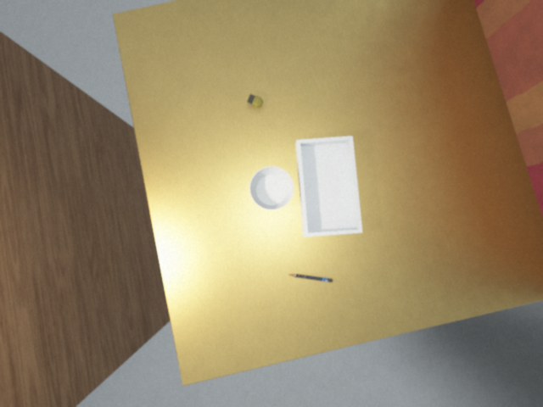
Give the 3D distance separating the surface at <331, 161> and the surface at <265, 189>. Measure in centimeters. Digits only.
15
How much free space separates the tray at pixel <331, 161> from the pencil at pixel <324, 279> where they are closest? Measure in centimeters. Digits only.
8
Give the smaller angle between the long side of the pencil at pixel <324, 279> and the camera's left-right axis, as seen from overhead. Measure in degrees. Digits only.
8
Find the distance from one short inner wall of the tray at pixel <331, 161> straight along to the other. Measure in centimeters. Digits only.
18
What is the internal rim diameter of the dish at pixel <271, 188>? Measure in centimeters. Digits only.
9
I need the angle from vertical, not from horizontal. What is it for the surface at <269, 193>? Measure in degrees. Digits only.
90
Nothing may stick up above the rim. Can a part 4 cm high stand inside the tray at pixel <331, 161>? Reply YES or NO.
NO
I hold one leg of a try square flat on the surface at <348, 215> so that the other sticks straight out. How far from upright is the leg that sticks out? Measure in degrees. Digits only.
0
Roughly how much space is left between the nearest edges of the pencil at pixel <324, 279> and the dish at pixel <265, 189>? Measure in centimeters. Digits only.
14
